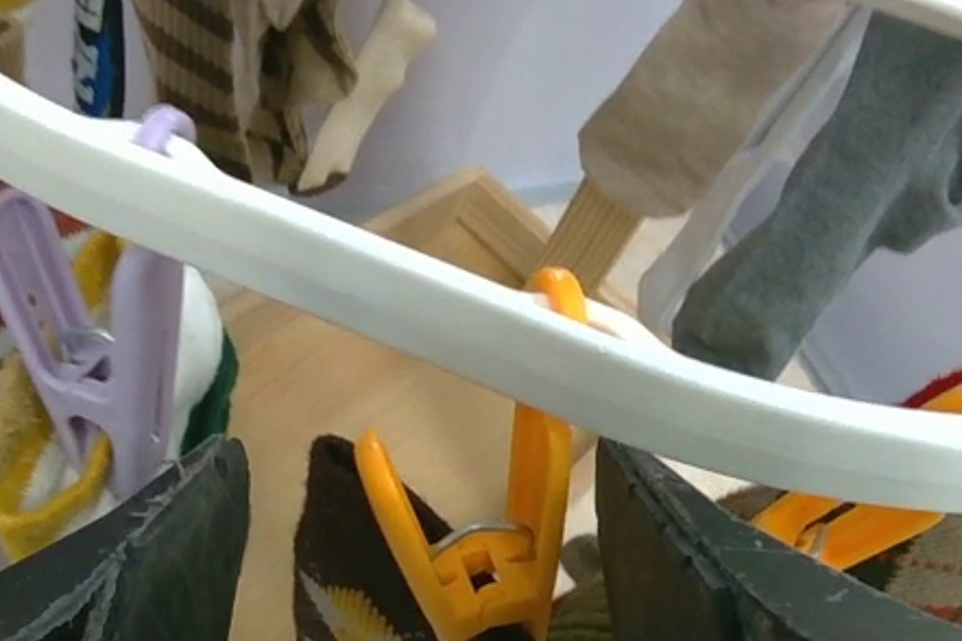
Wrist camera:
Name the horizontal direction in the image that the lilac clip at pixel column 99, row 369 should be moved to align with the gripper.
Right.
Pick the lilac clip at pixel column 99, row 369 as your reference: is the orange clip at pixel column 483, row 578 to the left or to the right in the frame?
Right.
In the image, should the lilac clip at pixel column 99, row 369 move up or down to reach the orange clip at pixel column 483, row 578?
Down.
